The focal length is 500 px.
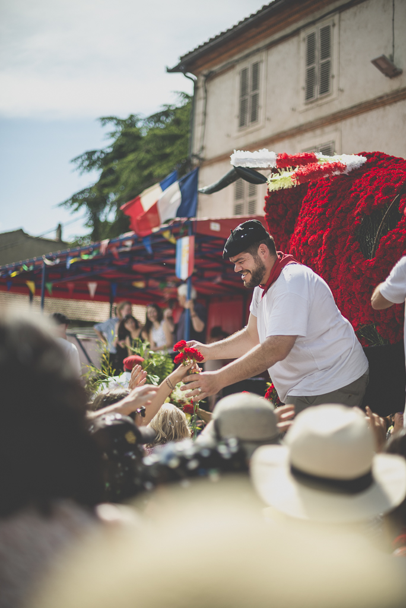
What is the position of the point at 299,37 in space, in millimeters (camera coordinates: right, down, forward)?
(2136, -5908, 11039)

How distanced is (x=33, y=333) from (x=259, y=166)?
340 cm

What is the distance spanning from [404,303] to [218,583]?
2.61 metres

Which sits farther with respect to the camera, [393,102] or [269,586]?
[393,102]

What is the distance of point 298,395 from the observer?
9.19 ft

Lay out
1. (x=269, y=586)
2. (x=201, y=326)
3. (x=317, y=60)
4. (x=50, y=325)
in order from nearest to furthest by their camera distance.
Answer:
(x=269, y=586)
(x=50, y=325)
(x=201, y=326)
(x=317, y=60)

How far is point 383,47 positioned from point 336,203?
735 cm

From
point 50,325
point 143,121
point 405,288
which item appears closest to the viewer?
point 50,325

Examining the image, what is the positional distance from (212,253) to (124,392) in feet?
23.6

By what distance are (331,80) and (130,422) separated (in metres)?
10.5

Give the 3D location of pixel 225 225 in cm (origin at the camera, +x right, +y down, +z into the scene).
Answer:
(37, -126, 800)

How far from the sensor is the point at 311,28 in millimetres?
10781

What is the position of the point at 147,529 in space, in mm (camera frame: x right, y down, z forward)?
(-126, 512, 1131)

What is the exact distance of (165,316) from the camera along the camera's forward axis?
28.2ft

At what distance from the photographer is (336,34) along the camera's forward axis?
10.3 metres

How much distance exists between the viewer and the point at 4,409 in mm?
1074

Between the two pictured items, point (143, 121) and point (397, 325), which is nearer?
point (397, 325)

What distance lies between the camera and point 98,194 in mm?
22000

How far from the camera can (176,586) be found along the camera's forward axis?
1008 millimetres

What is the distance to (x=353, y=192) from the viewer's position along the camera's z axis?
11.8 feet

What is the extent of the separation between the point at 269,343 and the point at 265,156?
2158 mm

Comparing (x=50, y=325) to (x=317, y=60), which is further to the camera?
(x=317, y=60)

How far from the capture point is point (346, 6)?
32.8 ft
